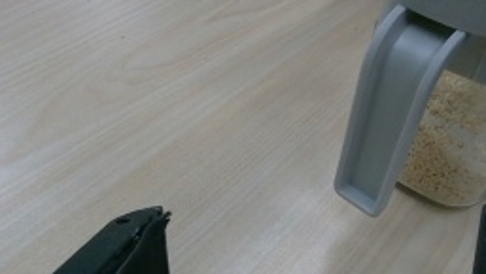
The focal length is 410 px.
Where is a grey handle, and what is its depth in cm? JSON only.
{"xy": [413, 46], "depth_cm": 11.9}
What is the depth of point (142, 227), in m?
0.084
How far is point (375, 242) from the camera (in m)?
0.179
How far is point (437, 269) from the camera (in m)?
0.171
